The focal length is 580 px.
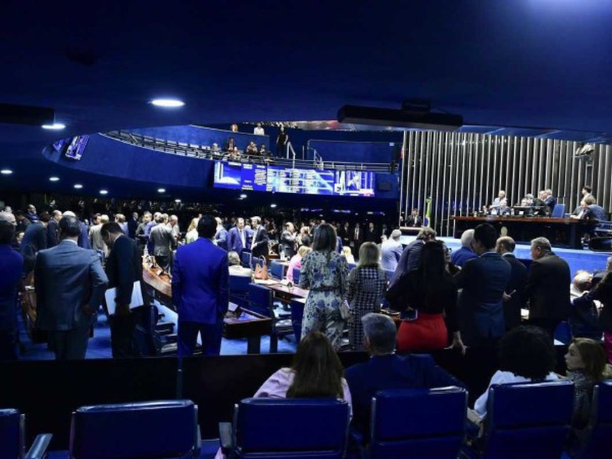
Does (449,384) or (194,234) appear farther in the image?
(194,234)

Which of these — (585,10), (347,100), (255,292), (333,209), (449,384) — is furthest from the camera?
(333,209)

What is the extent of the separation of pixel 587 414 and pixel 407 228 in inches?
628

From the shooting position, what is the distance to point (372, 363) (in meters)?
2.98

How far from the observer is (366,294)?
4975mm

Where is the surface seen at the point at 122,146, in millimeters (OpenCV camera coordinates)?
(-4952, -2234, 15556)

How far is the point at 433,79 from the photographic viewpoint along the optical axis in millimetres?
3738

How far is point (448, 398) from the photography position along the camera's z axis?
270 cm

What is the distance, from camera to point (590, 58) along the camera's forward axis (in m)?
3.14

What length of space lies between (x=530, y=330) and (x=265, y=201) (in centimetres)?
2364

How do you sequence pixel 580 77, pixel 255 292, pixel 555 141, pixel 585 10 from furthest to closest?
pixel 555 141 > pixel 255 292 > pixel 580 77 > pixel 585 10

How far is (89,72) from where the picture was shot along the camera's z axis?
3.71 metres

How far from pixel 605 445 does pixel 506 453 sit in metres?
0.61

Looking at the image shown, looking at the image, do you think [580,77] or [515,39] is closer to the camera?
[515,39]

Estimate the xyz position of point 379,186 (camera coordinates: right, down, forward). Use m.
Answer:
(3.08, -1.78, 24.14)

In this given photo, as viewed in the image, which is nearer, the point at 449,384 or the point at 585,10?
the point at 585,10

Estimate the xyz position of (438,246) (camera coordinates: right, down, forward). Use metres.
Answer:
(0.92, 0.12, 4.01)

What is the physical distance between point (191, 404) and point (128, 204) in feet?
82.9

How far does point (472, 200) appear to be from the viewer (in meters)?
22.1

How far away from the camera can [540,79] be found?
3.66 meters

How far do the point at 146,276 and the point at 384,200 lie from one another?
18.5 m

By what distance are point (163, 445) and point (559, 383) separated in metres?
1.91

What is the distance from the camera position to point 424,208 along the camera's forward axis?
79.4 ft
